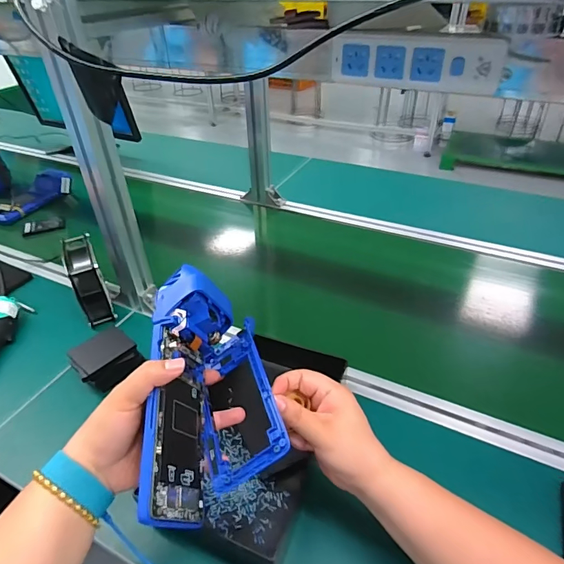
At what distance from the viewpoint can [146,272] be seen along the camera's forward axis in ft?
2.255

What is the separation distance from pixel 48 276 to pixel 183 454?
0.608m

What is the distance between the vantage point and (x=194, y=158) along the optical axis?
4.689 feet

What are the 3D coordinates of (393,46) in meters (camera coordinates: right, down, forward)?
(0.126, -0.267, 0.469)

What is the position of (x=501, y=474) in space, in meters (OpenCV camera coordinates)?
(0.262, 0.230, 0.495)

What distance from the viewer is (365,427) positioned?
0.393 metres

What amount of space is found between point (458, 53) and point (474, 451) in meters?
0.465

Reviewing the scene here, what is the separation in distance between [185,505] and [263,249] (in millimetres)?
829

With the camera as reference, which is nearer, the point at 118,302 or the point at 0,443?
the point at 0,443

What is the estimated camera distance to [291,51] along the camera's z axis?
0.763 meters

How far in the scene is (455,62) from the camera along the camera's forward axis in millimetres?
451

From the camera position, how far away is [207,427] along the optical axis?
0.400 m

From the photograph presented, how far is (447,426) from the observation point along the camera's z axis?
1.764 feet

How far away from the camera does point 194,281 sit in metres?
0.404

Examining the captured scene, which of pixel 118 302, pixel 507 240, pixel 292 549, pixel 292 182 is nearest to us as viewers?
pixel 292 549

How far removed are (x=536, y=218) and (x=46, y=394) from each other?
1.150 metres

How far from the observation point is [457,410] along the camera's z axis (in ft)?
1.849

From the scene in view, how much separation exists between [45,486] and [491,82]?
1.858ft

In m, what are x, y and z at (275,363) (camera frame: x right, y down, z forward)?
(-0.009, 0.116, 0.592)

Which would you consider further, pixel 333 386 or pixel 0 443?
pixel 0 443

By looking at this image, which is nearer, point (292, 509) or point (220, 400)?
point (292, 509)

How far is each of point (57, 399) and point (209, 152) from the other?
3.469 ft

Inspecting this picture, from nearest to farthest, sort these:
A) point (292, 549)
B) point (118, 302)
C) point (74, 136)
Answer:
point (292, 549) < point (74, 136) < point (118, 302)
